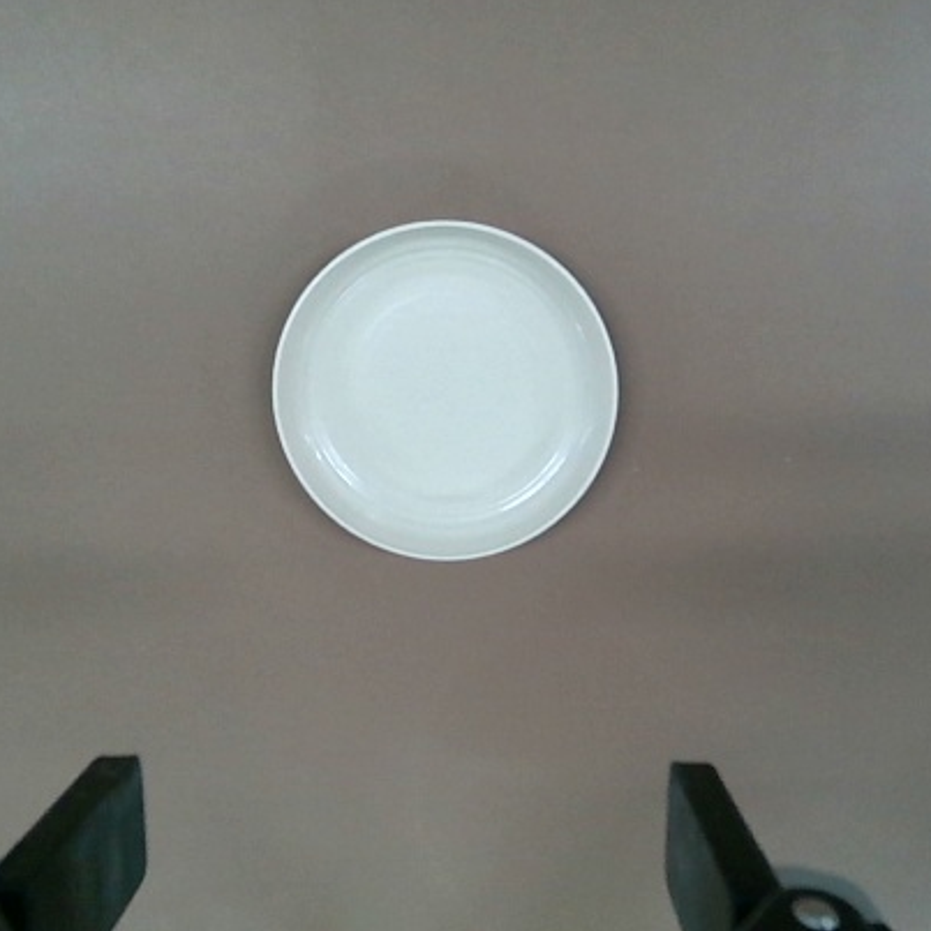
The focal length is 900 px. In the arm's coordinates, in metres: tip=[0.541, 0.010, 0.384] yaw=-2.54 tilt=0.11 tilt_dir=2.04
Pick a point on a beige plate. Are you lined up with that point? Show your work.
Beige plate: pixel (447, 391)
Spot straight below the gripper: (456, 414)
Error right in the picture ≈ -0.006 m
Error up in the picture ≈ 0.015 m
Picture right, in the arm's axes = (cos(yaw), sin(yaw)) = (cos(-2.54), sin(-2.54)) = (-0.824, -0.566)
Picture up, in the arm's axes = (-sin(yaw), cos(yaw)) = (0.566, -0.824)
Move = error right * picture right + error up * picture up = -0.006 * (-0.824, -0.566) + 0.015 * (0.566, -0.824) = (0.013, -0.009) m
Target = tip + move = (0.541, 0.010) + (0.013, -0.009) = (0.554, 0.001) m
Length of the move = sqrt(0.013^2 + (-0.009)^2) = 0.016 m
Lined up (within 0.02 m)? 0.016 < 0.02, so yes
